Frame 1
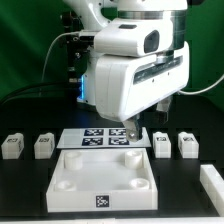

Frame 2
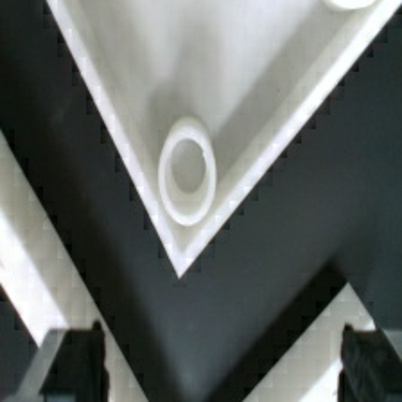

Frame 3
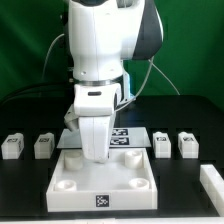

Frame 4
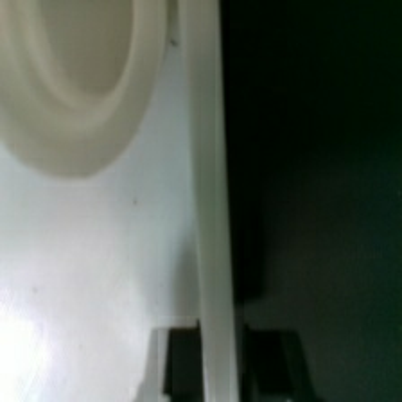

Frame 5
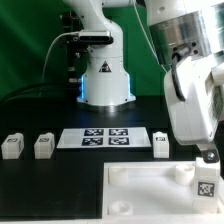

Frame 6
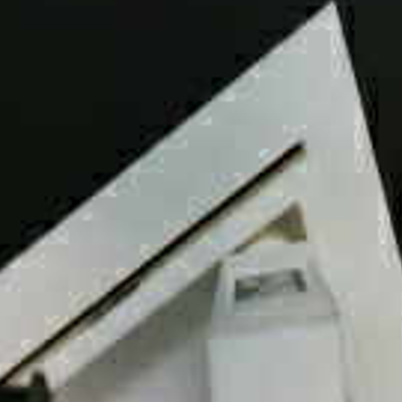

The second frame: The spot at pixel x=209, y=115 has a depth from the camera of 18.9 centimeters.
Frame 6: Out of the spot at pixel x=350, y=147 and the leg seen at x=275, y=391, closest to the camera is the leg seen at x=275, y=391.
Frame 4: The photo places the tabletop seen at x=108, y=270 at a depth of 8.5 centimeters.
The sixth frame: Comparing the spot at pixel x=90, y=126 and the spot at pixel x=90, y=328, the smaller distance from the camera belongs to the spot at pixel x=90, y=328.
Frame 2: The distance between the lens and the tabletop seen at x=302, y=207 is 19.9 centimeters.
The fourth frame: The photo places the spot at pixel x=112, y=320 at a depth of 8.8 centimeters.
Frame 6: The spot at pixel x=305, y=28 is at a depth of 15.8 centimeters.
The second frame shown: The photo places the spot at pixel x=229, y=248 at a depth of 20.1 centimeters.
